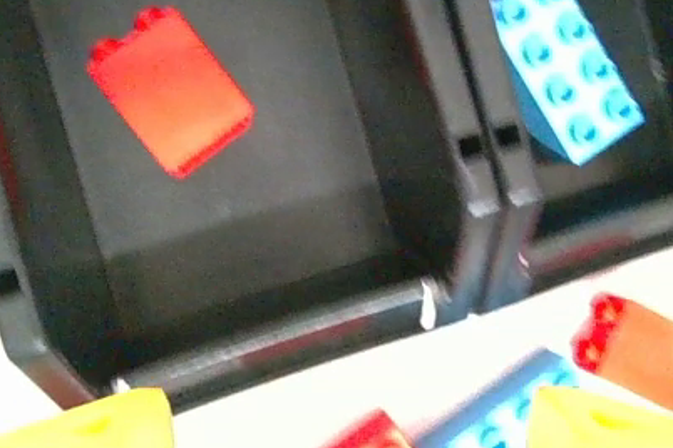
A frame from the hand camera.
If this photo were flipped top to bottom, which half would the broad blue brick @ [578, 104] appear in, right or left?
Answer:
Right.
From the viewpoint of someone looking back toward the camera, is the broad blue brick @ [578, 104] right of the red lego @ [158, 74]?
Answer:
No.
